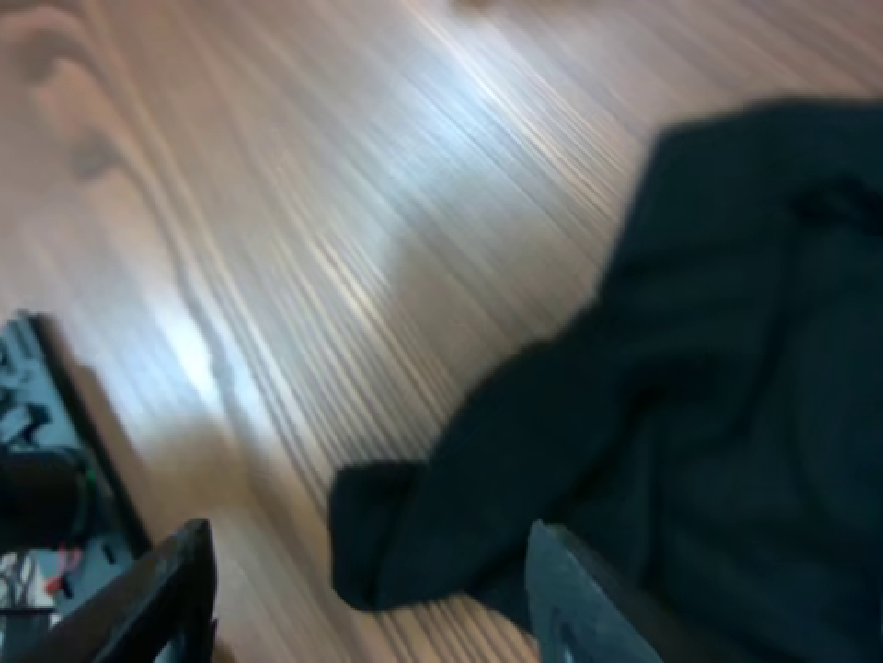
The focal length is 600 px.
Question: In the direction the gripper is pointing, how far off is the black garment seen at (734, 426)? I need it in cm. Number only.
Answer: 18.6

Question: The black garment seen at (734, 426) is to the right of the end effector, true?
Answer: Yes.

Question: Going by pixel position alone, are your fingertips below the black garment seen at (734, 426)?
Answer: Yes.

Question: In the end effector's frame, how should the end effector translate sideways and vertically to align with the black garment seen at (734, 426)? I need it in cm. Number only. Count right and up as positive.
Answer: [17.9, -10.0]

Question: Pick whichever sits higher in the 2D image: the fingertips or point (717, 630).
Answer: The fingertips.

